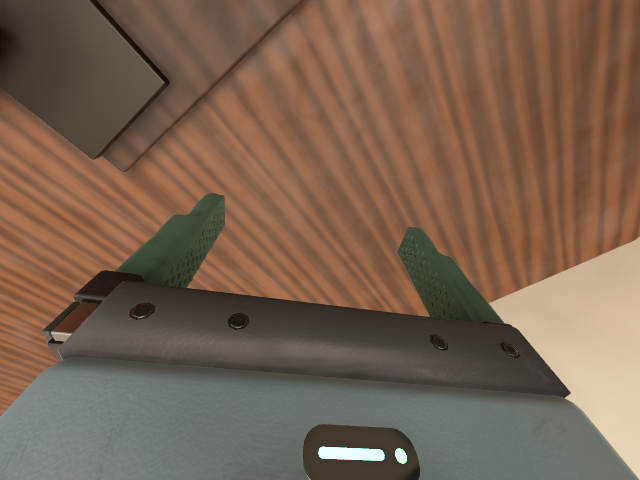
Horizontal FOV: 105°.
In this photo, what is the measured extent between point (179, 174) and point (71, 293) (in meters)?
0.247

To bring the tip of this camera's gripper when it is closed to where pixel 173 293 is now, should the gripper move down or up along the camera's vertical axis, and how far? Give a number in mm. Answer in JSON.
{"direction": "down", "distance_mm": 22}

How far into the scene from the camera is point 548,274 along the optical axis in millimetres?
377

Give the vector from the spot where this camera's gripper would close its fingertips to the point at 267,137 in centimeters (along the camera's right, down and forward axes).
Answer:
(-4.9, -9.0, 8.6)

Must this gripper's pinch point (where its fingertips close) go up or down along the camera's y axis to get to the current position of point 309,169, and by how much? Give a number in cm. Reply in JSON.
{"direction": "up", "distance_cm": 6.5}

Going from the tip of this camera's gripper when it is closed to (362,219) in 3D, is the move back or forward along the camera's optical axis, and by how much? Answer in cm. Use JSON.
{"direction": "forward", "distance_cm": 14.6}

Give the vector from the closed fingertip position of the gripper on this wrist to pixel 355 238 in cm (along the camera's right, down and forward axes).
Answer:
(4.6, 0.7, 16.1)

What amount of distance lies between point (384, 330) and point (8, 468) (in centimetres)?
6.5

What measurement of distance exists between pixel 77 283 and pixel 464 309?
436 millimetres

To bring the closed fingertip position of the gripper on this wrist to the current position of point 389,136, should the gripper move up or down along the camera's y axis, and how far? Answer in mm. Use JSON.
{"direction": "up", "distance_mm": 94}

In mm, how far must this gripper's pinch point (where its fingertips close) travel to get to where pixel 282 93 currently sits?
141

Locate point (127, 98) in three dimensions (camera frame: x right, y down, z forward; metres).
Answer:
(-0.149, -0.110, 0.192)

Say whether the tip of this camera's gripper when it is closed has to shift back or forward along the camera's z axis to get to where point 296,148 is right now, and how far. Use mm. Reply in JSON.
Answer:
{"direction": "forward", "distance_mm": 93}

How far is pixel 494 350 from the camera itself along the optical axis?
0.065 m

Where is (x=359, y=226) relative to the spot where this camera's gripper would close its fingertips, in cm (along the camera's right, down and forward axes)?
(5.0, -0.8, 15.1)

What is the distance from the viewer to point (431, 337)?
6.5 cm

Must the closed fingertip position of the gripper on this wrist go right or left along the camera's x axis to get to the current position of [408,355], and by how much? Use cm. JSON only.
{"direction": "right", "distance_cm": 2.2}

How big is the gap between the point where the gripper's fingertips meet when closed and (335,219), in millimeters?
145

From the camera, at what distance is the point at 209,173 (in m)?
0.254

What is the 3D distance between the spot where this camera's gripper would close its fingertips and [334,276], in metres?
0.206
